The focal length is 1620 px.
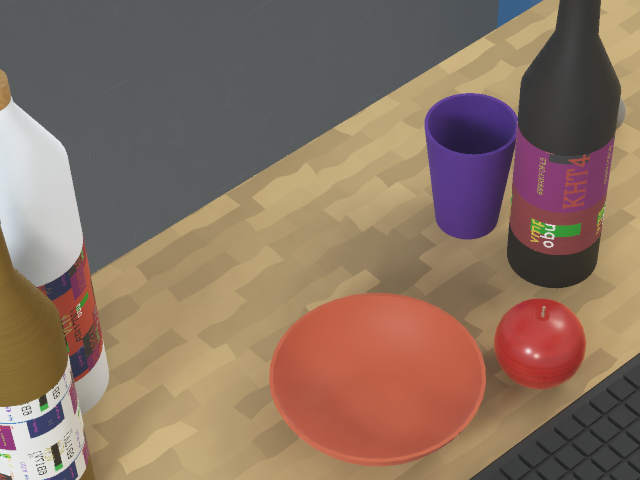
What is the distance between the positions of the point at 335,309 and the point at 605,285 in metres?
0.233

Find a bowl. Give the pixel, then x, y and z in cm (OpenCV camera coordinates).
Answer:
(377,378), at (4.5, 10.9, 127.1)

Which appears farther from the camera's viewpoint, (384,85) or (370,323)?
(384,85)

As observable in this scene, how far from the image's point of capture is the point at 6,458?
111.9 cm

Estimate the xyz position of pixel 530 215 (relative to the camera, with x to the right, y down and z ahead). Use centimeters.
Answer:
(16.8, -2.0, 128.9)

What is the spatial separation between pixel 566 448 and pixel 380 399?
15.0 centimetres

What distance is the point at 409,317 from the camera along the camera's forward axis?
4.197ft

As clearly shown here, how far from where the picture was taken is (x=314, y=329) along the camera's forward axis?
1.272 meters

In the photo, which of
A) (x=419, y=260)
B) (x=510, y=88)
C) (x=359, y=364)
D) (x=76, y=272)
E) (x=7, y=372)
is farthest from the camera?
(x=510, y=88)

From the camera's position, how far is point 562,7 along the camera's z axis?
1166mm

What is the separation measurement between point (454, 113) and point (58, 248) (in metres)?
0.385

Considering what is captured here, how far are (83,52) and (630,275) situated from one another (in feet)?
5.725

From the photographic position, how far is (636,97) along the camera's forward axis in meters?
1.498

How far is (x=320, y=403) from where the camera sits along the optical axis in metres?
1.254

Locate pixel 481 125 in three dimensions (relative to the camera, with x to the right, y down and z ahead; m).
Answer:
(0.136, -0.096, 1.361)

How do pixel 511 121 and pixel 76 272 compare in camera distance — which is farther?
pixel 511 121

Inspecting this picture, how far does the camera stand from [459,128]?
1364mm

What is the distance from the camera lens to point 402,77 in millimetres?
2835
